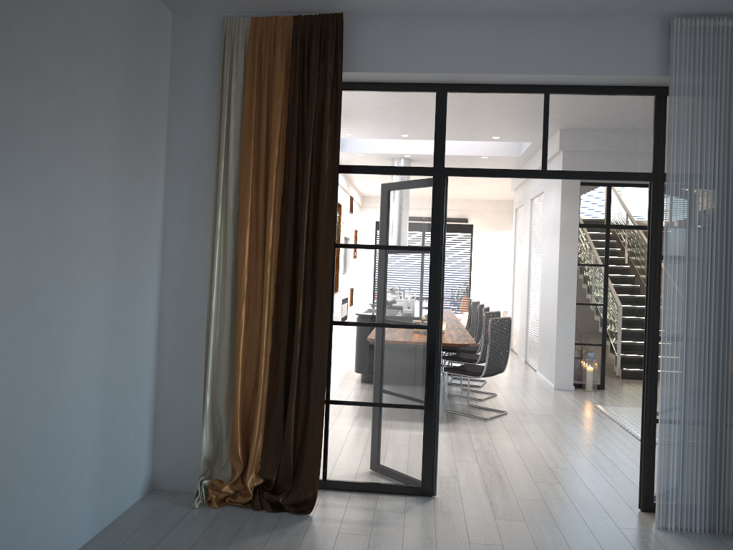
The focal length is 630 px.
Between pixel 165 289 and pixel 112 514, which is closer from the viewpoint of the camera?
pixel 112 514

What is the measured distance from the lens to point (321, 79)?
12.9 feet

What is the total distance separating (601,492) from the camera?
435 centimetres

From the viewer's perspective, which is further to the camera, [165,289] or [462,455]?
[462,455]

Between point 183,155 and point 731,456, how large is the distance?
3.81 m

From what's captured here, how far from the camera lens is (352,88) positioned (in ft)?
13.8

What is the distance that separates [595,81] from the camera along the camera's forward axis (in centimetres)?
400

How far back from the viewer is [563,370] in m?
8.15

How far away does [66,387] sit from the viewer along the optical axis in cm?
304

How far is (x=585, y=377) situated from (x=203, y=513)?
5.79 meters

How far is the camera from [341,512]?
3.81 m

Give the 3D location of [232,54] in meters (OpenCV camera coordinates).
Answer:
(-0.85, -1.30, 4.06)

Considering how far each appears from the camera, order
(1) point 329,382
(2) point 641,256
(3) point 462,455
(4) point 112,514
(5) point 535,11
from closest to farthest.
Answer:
(4) point 112,514
(5) point 535,11
(1) point 329,382
(3) point 462,455
(2) point 641,256

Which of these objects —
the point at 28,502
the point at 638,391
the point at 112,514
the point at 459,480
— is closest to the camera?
the point at 28,502

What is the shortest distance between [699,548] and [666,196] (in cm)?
199

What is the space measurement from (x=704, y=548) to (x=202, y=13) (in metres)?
4.36

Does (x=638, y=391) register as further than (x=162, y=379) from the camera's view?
Yes

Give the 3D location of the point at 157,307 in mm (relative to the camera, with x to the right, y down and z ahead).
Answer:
(-1336, 315, 4063)

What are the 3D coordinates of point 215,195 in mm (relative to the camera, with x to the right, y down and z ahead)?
(-955, -396, 4021)

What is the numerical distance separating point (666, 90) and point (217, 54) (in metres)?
2.88

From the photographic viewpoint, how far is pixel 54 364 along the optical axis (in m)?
2.93

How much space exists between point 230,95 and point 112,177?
3.30 ft

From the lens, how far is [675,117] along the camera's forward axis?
380cm
